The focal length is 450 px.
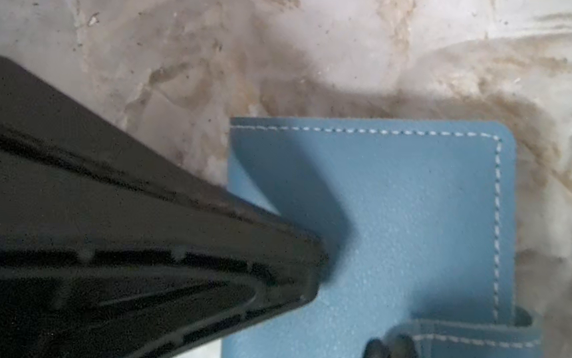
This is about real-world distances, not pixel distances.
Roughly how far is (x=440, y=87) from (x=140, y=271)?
0.256 feet

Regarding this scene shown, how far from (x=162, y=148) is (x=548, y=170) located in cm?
11.8

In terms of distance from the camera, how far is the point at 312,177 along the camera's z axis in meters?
0.108

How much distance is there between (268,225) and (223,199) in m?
0.011

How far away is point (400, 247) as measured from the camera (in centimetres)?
10.0

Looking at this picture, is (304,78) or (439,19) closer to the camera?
(439,19)

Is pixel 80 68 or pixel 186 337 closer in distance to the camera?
pixel 186 337

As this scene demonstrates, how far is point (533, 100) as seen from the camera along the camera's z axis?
0.330ft

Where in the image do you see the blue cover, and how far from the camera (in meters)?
[417, 209], 0.098 meters

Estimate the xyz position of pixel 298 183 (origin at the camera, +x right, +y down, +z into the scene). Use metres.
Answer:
(0.004, 0.001, 0.110)

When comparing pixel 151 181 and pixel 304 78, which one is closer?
pixel 151 181

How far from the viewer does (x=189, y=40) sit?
151 mm

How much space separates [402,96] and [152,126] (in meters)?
0.085

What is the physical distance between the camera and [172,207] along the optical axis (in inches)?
3.69

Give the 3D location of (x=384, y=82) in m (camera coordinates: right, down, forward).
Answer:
(0.027, -0.025, 0.120)

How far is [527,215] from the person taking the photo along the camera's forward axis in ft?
0.341

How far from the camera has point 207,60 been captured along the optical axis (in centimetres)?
14.8

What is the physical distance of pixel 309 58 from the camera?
5.13 inches
